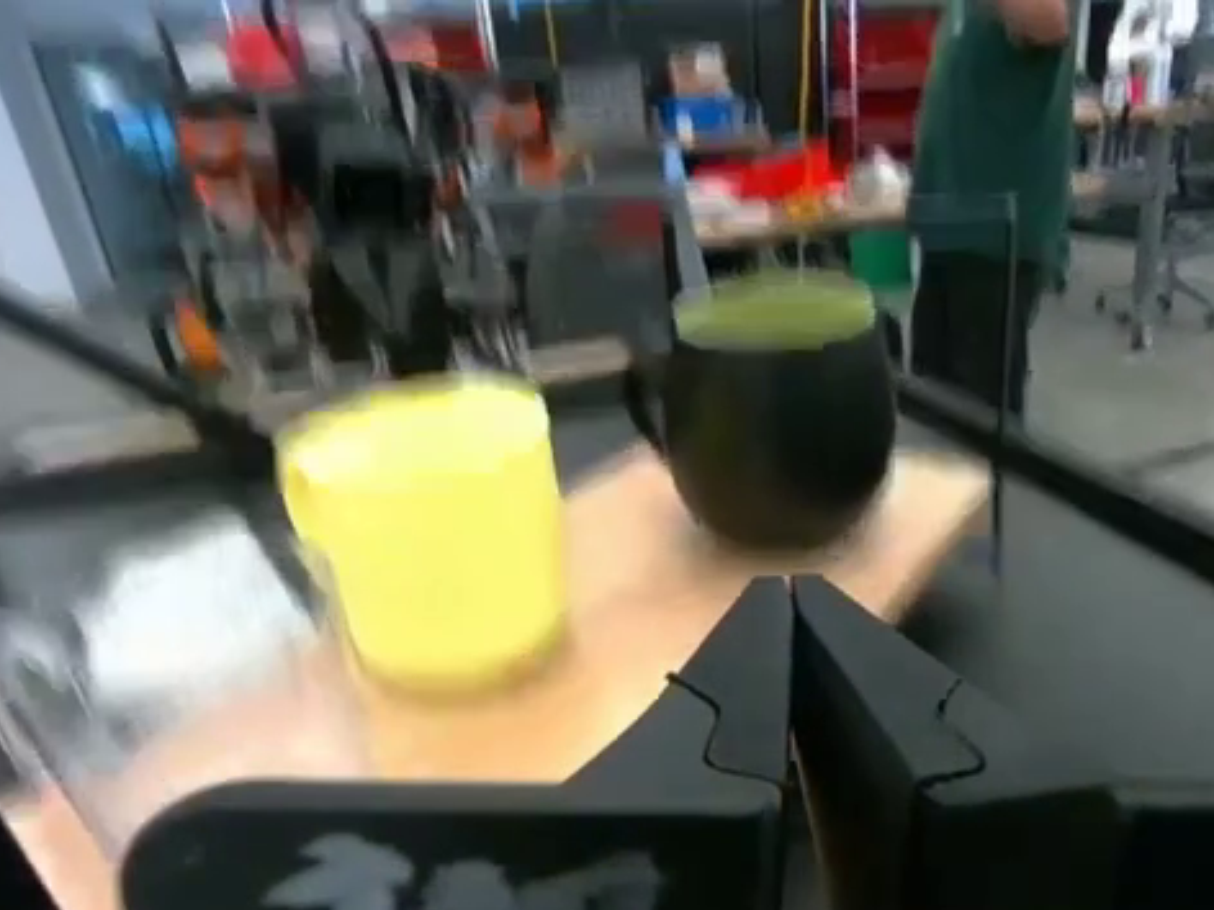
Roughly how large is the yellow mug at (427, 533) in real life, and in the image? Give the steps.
True size ≈ 12.0 cm
Opposite edges: (402, 386), (454, 690)
Apparent size = sqrt((454 - 402)^2 + (690 - 386)^2) = 308 px
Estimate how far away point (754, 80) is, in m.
4.077
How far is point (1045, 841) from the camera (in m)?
0.041
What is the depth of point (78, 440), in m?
0.676
